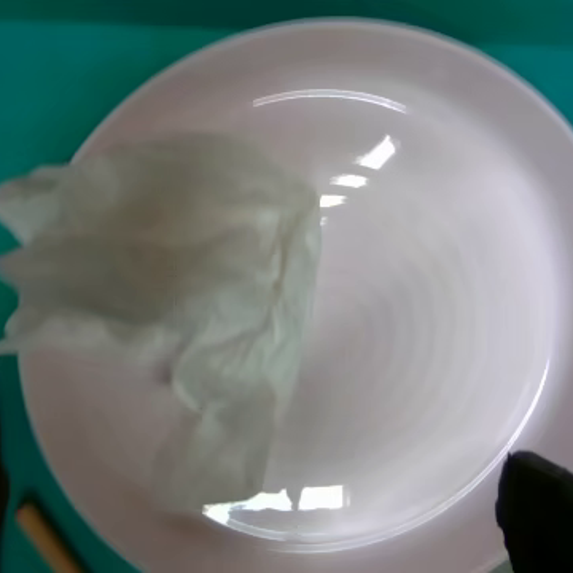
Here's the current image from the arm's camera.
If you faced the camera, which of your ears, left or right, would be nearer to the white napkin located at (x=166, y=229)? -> right
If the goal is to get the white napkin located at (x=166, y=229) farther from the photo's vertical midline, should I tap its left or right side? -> right
